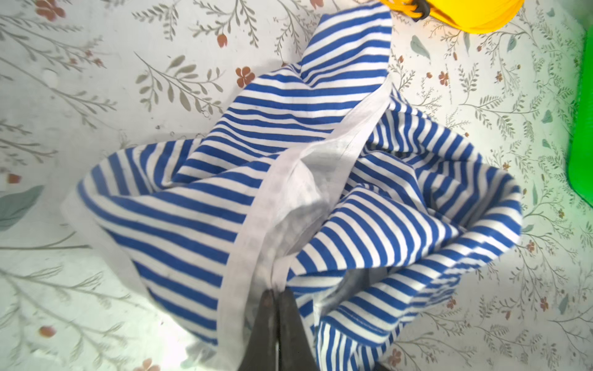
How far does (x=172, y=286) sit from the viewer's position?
0.105m

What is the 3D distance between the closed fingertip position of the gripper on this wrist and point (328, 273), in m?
0.025

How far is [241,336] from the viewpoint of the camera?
0.305 ft

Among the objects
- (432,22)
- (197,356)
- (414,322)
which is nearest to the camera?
(197,356)

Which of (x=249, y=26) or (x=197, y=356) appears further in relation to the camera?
(x=249, y=26)

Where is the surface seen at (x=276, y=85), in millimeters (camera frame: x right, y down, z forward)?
(-6, -70, 158)

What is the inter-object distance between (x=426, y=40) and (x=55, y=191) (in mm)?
348

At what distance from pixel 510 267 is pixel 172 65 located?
400mm

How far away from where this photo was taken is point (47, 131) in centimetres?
12.7

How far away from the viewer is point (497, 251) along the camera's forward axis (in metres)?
0.127

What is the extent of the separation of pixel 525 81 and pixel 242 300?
425 millimetres

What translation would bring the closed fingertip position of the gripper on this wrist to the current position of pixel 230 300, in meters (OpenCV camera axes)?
(-0.024, 0.000, 0.000)

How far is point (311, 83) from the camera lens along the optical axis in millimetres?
158

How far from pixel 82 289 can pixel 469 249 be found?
23.6cm

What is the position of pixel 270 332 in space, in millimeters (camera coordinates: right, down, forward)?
(-4, 46, 68)

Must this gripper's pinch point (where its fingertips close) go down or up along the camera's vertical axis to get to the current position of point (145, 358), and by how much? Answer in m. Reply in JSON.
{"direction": "down", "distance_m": 0.056}

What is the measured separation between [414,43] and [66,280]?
13.68 inches

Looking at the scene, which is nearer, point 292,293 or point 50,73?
point 292,293

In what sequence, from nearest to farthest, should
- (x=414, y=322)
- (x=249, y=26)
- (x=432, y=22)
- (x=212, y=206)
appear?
(x=212, y=206), (x=249, y=26), (x=414, y=322), (x=432, y=22)

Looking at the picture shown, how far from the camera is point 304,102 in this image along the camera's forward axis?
0.156 m

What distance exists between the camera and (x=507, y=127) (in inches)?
10.22

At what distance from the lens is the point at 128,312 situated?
0.134 m

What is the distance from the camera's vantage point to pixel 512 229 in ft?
0.412

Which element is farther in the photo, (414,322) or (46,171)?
(414,322)

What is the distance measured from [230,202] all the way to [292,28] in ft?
0.509

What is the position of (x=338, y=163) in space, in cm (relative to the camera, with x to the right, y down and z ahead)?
(3.8, -1.3, 14.5)

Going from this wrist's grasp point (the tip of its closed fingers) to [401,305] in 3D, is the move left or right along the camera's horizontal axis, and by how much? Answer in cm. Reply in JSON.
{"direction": "right", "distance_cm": 7.0}
